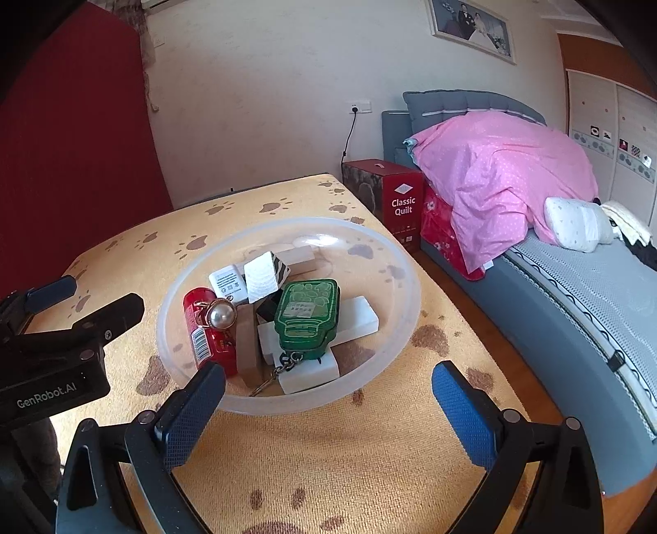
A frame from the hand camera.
Operator: Please report the distance between the lens and the point at x=451, y=259.
Robot: Approx. 120.8 cm.
Operator: Which is closer to the camera if you compare the point at x=191, y=125 and the point at x=436, y=311?
Robot: The point at x=436, y=311.
Operator: How far away does the point at x=309, y=178 sit from the point where this was shot?
Robot: Approx. 54.2 cm.
Operator: What distance is the point at x=371, y=100 from the camera at?
Robot: Approx. 137.2 cm.
Operator: Could you tell me how far apart the point at x=451, y=259 and the point at x=191, y=125 really are?
Robot: Approx. 175.9 cm.
Operator: please estimate depth for the point at x=351, y=384
Robot: Approx. 12.9 cm.
Operator: Depth estimate for the point at x=291, y=490, please.
Robot: Approx. 11.1 cm.
Operator: How far do you reckon the point at x=371, y=100 is from the point at x=436, y=311?
Robot: Approx. 177.5 cm.
